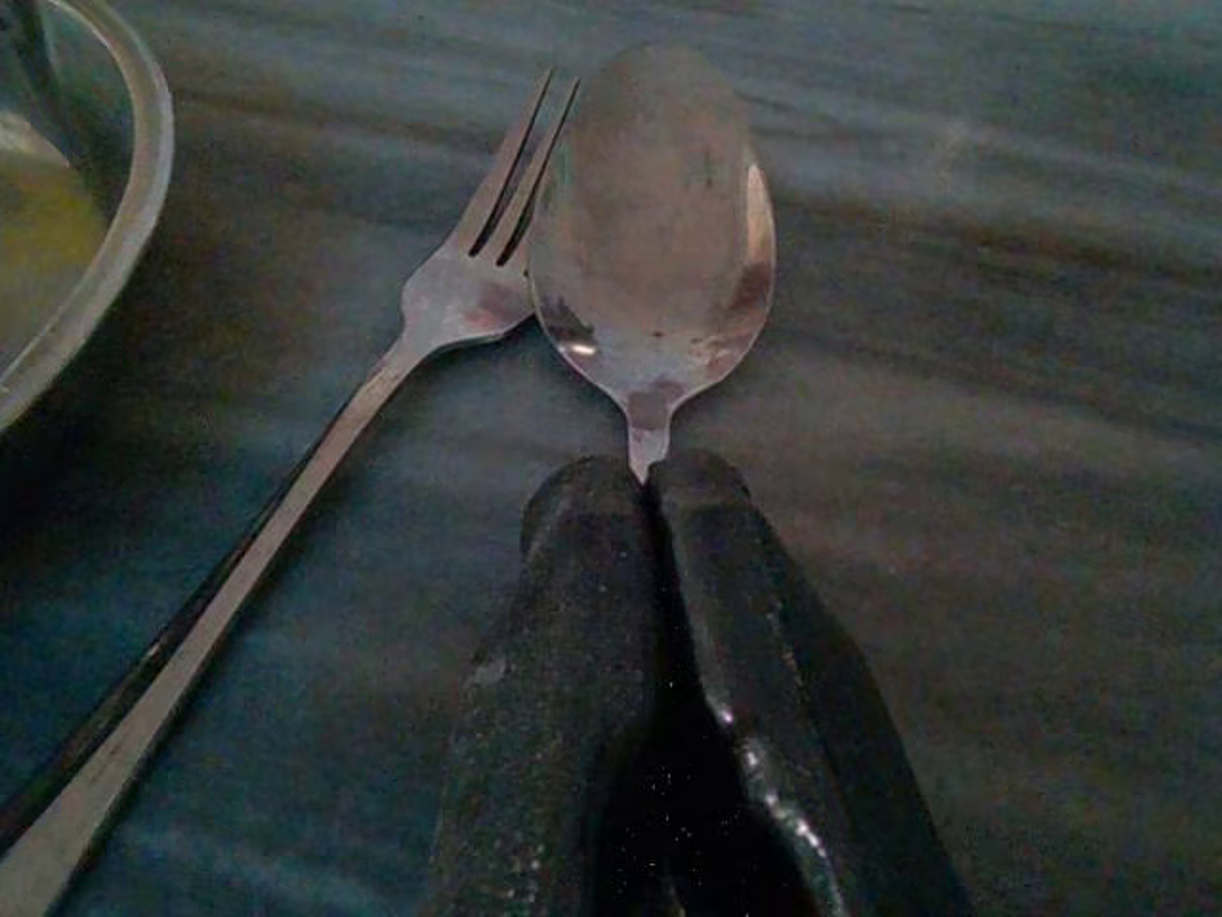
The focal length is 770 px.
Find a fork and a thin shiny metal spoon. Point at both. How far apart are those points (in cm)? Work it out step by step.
Fork: pixel (464, 297), depth: about 11.8 cm
Thin shiny metal spoon: pixel (652, 272), depth: about 12.8 cm
Gap in the image plane: about 3.0 cm
Depth gap = 12.8 - 11.8 = 1.0 cm
Distance = sqrt(gap in the image plane^2 + depth gap^2) = sqrt(3.0^2 + 1.0^2) = 3.2 cm
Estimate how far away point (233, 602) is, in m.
0.09
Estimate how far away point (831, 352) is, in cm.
11.6
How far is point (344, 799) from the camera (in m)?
0.09
